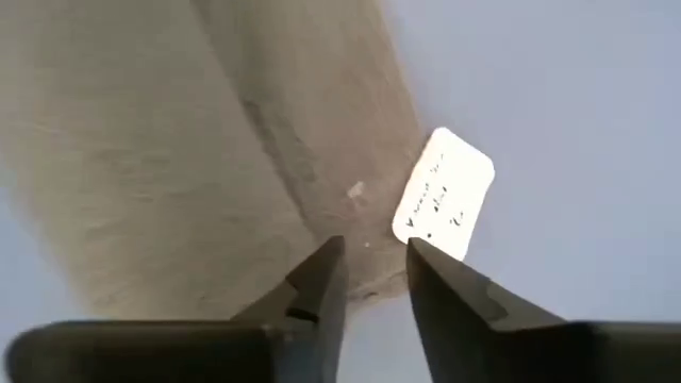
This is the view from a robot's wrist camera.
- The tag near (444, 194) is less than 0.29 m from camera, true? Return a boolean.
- true
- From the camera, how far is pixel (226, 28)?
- 0.139 m, roughly.
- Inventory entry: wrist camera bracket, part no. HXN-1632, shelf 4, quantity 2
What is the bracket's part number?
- HXN-1632
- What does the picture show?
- A dark two-jawed gripper reaches toward a brownish-grey object with a small white label bearing dark marks at its edge, against a pale bluish background.
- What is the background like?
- A plain, pale bluish-grey surface
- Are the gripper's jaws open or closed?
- The jaws are open, with a gap between their tips.
